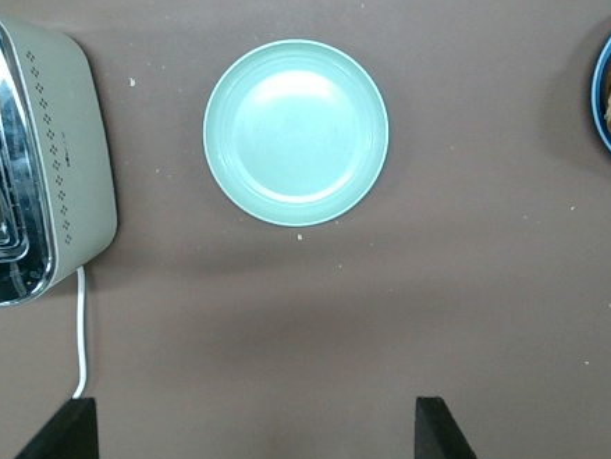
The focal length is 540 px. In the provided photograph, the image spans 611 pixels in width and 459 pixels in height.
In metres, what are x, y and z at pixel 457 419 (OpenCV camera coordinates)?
(0.186, 0.233, 0.677)

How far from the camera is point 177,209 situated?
0.61 m

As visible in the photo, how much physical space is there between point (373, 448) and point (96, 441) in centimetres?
58.9

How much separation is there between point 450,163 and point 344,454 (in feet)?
1.25

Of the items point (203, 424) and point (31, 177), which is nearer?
point (31, 177)

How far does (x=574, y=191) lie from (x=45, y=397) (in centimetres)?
67.7

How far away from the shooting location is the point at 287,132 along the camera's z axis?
23.24 inches

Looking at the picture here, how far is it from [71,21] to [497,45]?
0.47 meters

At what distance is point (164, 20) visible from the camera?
22.41 inches

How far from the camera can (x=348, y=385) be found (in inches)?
26.18

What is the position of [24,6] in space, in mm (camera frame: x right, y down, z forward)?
(-305, -242, 563)

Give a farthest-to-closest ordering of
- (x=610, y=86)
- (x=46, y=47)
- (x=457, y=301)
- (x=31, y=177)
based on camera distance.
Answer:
(x=457, y=301) → (x=610, y=86) → (x=46, y=47) → (x=31, y=177)

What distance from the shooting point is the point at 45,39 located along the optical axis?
477 mm

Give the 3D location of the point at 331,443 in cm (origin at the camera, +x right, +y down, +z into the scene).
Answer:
(3.3, 26.5, 68.1)

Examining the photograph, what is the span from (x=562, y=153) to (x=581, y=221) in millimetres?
83

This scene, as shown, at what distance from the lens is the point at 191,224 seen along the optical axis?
2.031 ft

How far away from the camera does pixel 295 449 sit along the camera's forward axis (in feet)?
2.24

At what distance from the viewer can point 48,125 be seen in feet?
1.47

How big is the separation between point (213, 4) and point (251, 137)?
147 mm

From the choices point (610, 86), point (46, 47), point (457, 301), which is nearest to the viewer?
point (46, 47)

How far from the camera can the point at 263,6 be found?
1.864ft

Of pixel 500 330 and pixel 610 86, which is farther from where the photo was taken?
pixel 500 330
